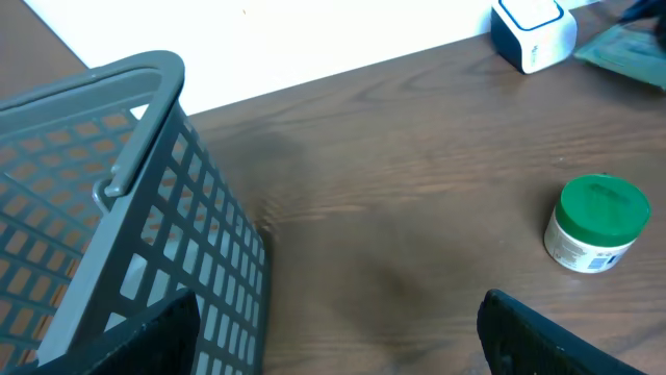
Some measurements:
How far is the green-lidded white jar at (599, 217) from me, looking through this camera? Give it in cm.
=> About 29.4 cm
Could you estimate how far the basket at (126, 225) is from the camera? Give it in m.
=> About 0.182 m
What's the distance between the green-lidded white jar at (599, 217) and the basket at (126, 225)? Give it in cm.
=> About 36.4 cm
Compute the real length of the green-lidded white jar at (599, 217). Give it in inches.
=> About 3.9 in
